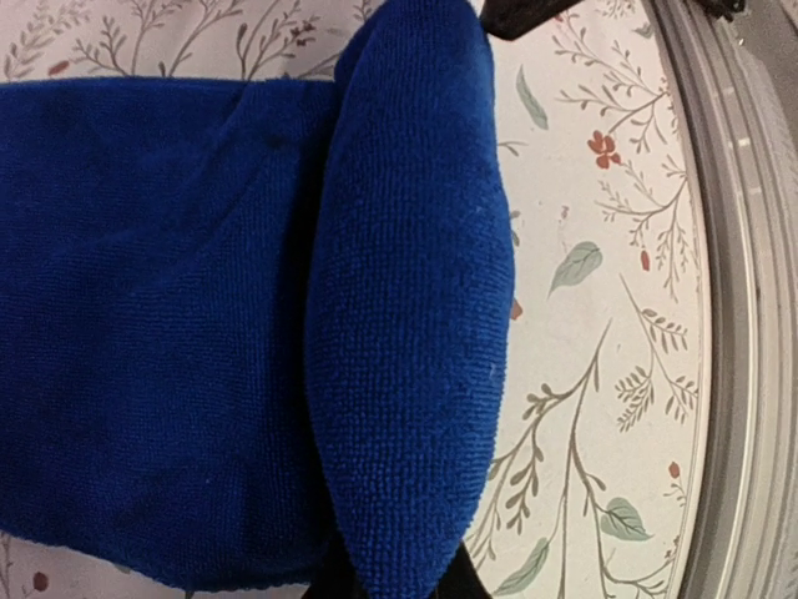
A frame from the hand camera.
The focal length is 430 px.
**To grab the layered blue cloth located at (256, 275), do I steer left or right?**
Left, as far as I can tell.

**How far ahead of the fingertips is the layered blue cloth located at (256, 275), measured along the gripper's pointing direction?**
Close to 2.8 centimeters.

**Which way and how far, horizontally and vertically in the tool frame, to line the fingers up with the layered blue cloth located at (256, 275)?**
You'd move 3.4 centimeters left and 4.9 centimeters up.

